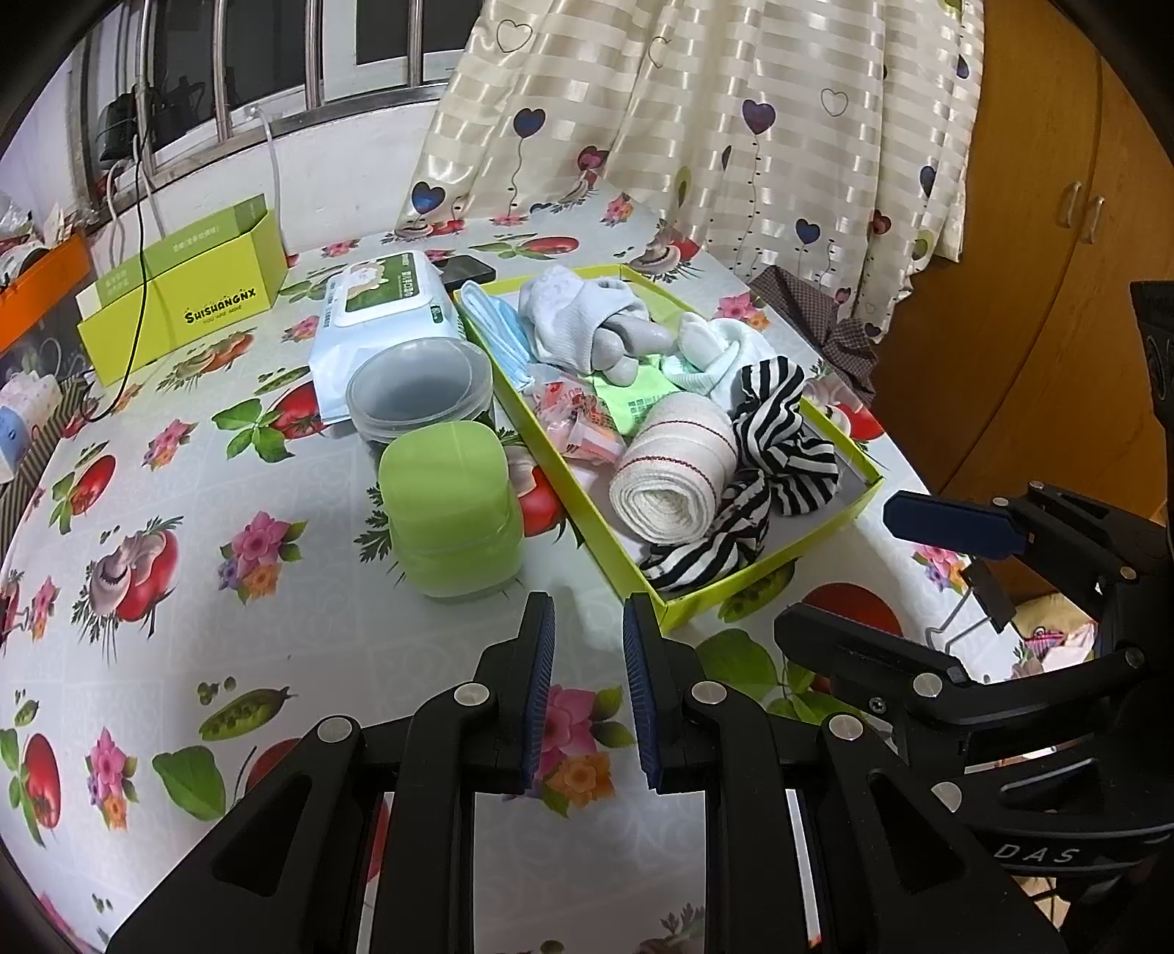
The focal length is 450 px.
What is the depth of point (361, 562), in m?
0.195
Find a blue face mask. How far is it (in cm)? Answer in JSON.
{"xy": [499, 330], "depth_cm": 27.1}
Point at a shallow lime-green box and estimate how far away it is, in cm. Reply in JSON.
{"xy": [771, 565], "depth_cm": 18.4}
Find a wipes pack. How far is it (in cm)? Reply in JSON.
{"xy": [382, 309], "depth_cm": 23.1}
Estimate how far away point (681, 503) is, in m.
0.180
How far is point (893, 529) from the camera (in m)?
0.144
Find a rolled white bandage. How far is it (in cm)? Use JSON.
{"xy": [676, 470], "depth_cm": 17.0}
